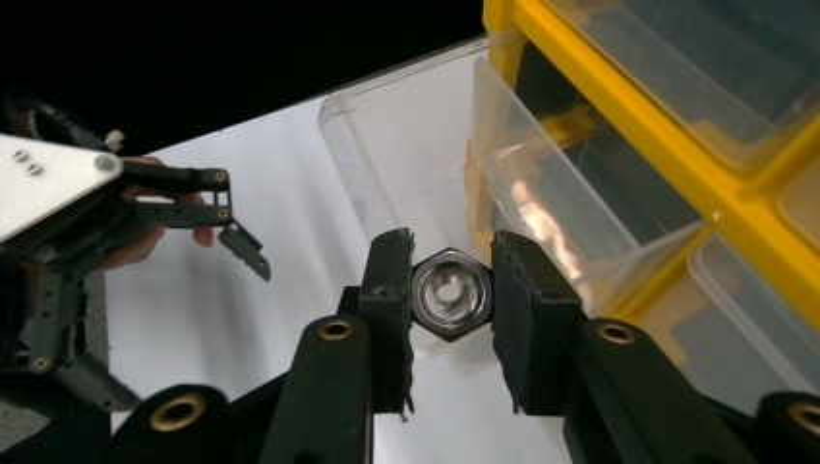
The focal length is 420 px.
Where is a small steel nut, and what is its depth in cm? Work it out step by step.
Location: (451, 287)
Endpoints: (433, 257), (470, 332)
Size in the image = √((470 - 433)² + (332 - 257)²) = 84 px
Real size ≈ 1.7 cm
Depth = focal length · real size / size in the image = 420 · 1.7 / 84 = 8.5 cm
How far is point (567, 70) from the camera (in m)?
0.161
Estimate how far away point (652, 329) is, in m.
0.189
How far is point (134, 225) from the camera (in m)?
0.229
